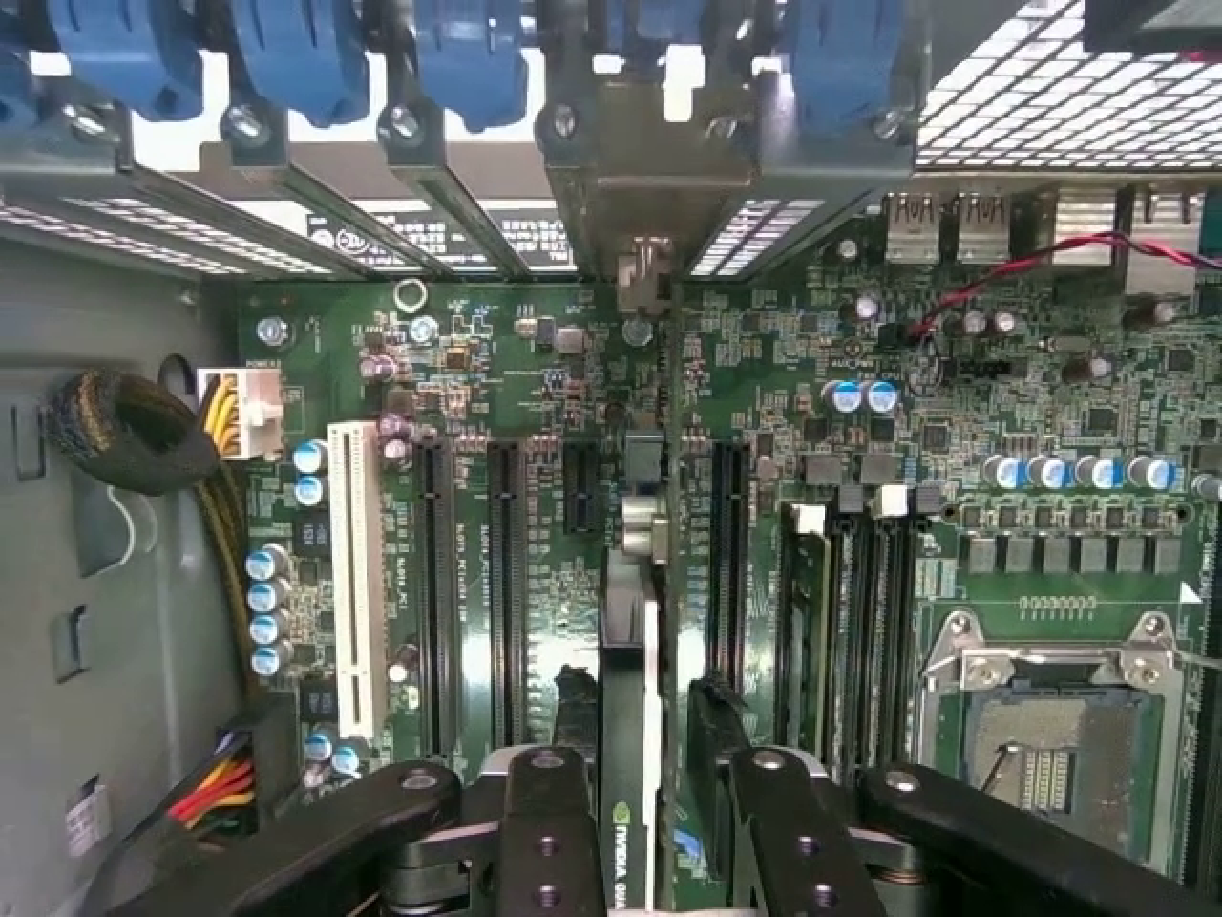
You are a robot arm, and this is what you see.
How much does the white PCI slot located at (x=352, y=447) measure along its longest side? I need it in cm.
8.6 cm
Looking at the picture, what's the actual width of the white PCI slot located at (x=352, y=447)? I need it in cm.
1.2 cm
